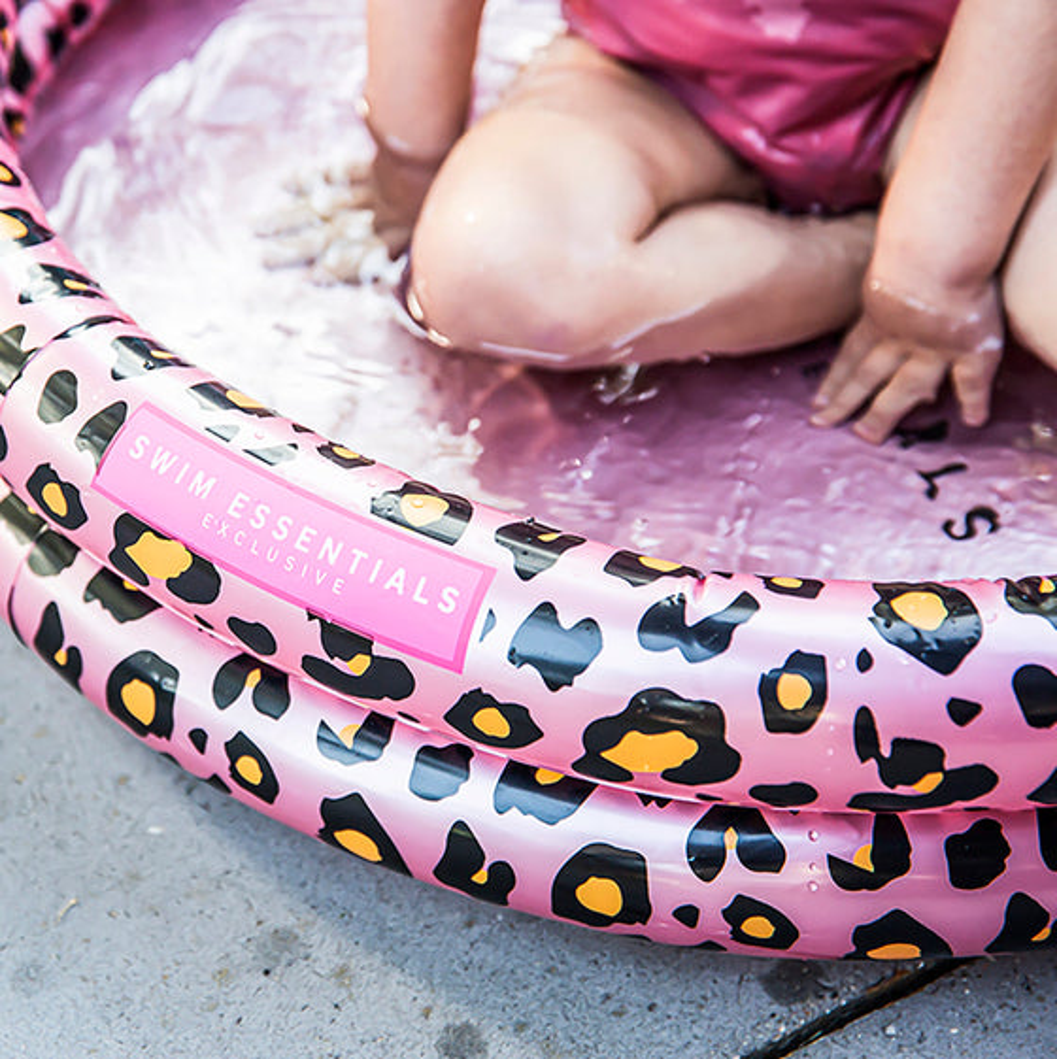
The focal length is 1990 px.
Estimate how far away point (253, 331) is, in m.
0.94
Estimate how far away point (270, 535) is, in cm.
68.9
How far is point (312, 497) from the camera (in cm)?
69.1
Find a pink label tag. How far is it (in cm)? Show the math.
Position in the image: (295, 540)
Edge pixels: (110, 446), (472, 627)
Size in the image = √((472 − 110)² + (627 − 446)²) = 405 px
Real size ≈ 14.0 cm
Distance from the camera = focal length × real size ÷ size in the image = 1990 × 14.0 ÷ 405 = 68.8 cm
